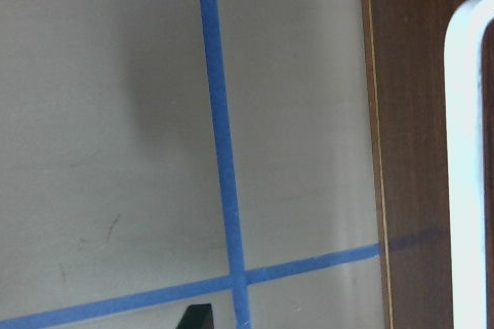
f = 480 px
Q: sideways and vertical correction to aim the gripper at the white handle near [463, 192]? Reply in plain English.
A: 0.041 m right and 0.037 m up to line up with the white handle near [463, 192].
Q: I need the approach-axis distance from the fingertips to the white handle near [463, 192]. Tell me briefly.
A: Approximately 0.018 m.
